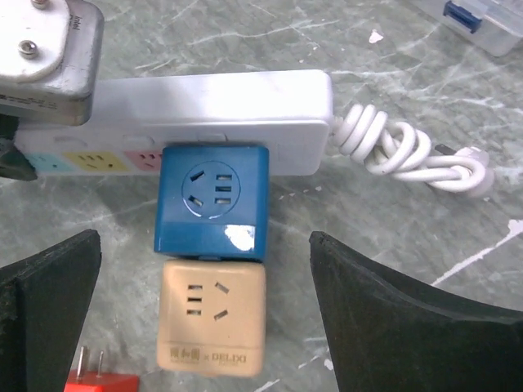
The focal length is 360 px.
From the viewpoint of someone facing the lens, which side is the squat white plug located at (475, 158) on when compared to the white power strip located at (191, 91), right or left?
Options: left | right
left
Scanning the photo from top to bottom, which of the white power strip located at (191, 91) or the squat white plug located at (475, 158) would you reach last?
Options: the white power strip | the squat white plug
the squat white plug
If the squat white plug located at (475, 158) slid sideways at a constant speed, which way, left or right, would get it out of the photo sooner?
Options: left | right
right
